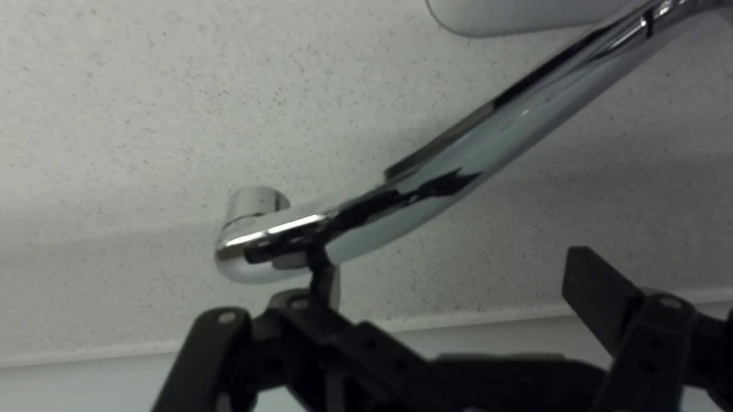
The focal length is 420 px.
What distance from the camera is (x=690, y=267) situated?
0.755 feet

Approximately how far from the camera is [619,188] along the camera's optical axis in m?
0.276

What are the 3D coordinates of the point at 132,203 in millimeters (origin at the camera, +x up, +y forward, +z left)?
(2, 315, 176)

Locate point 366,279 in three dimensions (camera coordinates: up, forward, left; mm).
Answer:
(-46, 265, 1)

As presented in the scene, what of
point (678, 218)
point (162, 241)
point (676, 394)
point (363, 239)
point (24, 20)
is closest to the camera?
point (676, 394)

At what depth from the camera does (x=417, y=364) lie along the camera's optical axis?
0.085 meters

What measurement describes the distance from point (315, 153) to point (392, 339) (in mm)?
202

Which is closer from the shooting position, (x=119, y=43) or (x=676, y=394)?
(x=676, y=394)

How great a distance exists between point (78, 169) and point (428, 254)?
0.802 feet

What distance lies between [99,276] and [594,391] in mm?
329

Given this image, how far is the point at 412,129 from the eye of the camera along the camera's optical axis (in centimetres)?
26.6

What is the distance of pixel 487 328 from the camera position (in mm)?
244

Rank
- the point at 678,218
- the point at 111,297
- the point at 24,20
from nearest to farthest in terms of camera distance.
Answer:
1. the point at 24,20
2. the point at 678,218
3. the point at 111,297

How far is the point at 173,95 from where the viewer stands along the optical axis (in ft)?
0.810

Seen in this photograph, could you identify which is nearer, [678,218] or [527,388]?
[527,388]

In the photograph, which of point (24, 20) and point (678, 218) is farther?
point (678, 218)

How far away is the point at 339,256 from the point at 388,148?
15.4cm

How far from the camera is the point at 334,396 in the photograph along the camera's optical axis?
0.098 m

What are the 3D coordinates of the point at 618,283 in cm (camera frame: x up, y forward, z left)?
(-2.3, 12.7, -7.6)

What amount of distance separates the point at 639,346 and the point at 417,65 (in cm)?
18.3

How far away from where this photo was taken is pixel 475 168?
0.127m

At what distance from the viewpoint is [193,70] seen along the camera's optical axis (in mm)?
235

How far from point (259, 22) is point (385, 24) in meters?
0.065
